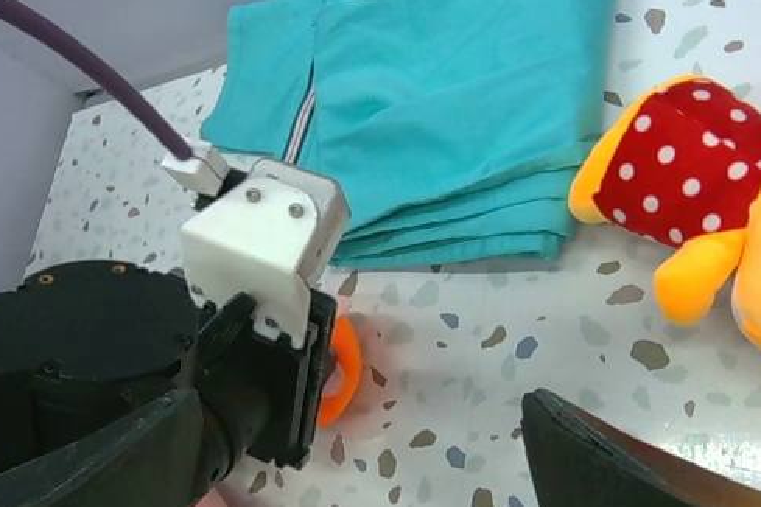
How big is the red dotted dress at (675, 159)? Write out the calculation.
Actual size ≈ 7.0 cm
Edge pixels: (630, 123), (747, 216)
Apparent size = √((747 - 630)² + (216 - 123)²) = 149 px
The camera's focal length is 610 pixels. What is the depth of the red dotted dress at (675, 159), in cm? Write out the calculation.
Depth = focal length · actual size / apparent size = 610 · 7.0 / 149 = 28.7 cm
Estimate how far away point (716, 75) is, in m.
0.36
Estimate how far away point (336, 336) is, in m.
0.41
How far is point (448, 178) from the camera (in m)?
0.40
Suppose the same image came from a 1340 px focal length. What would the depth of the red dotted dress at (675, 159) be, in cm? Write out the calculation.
Depth = focal length · actual size / apparent size = 1340 · 7.0 / 149 = 63.0 cm
